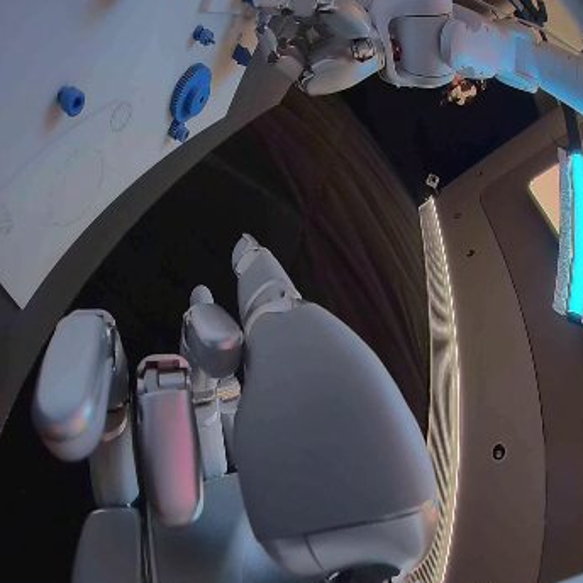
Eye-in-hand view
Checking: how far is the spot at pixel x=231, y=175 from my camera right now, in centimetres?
~73.7cm
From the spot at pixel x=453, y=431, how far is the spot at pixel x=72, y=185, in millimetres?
~1757mm
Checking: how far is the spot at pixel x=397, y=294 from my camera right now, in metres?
~1.332m
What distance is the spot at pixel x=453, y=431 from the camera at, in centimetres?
~114.5cm
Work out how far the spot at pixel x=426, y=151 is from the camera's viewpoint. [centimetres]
~265.7cm
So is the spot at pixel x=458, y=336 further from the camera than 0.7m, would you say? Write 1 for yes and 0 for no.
1
